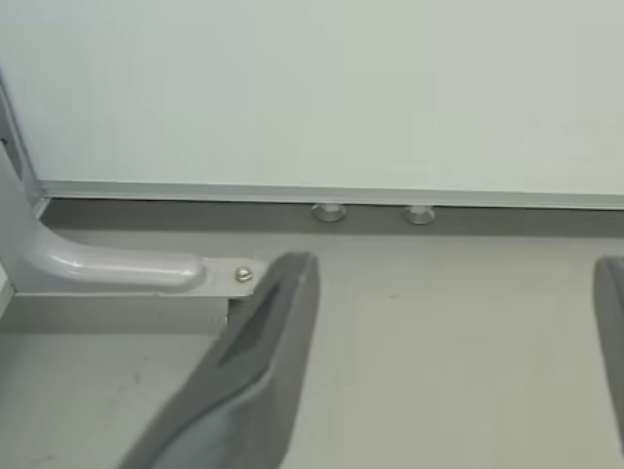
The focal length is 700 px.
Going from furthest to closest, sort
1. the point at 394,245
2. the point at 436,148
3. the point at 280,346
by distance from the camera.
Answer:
the point at 394,245 > the point at 436,148 > the point at 280,346

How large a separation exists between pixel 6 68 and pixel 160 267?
213 millimetres

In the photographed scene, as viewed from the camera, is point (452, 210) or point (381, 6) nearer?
point (381, 6)

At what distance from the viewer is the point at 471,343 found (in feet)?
2.152

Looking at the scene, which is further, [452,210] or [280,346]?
[452,210]

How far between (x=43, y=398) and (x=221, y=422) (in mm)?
598

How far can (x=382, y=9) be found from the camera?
578 mm

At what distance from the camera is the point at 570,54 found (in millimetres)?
593

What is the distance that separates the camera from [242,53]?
2.005 feet

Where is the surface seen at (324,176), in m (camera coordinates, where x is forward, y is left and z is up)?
(0.698, -0.015, 0.058)

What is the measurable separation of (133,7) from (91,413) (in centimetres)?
33.6

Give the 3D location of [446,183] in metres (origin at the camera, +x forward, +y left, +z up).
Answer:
(0.696, -0.139, 0.053)

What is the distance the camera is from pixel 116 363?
2.146 ft

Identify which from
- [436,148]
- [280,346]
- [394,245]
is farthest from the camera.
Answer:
[394,245]

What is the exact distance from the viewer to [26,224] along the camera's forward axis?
58.6 centimetres

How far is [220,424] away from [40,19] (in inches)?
23.32

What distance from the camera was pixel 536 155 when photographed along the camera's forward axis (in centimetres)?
66.6

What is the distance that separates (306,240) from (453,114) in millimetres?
222

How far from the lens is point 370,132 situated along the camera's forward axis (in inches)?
25.99

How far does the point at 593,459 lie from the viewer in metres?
0.556

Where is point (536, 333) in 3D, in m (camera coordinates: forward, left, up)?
(0.661, -0.224, -0.099)

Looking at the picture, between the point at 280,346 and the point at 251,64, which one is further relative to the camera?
the point at 251,64

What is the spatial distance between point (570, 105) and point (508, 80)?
69 mm
